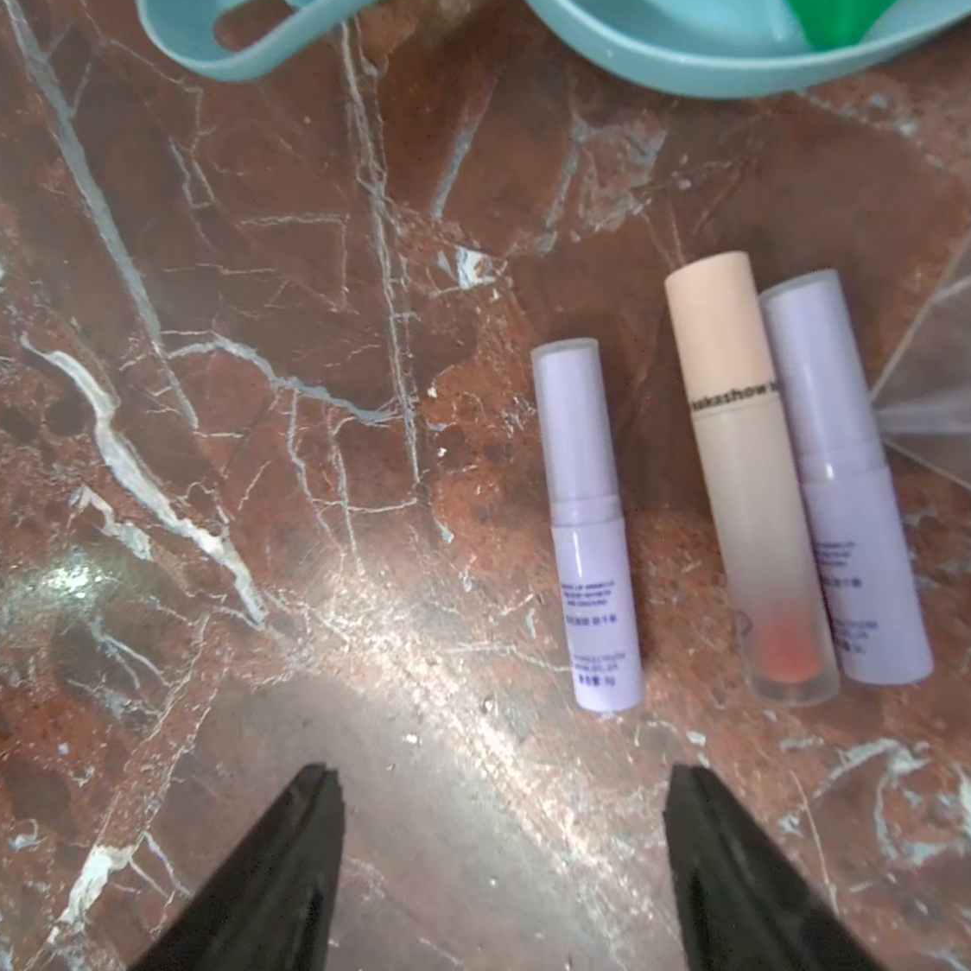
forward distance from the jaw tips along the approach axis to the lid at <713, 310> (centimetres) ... 6
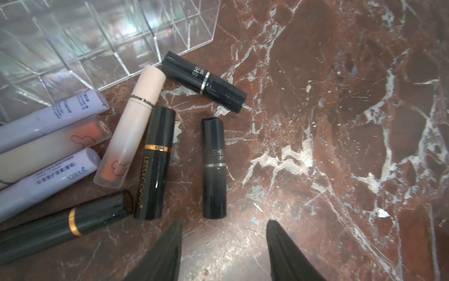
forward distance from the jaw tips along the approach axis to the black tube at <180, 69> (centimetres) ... 8
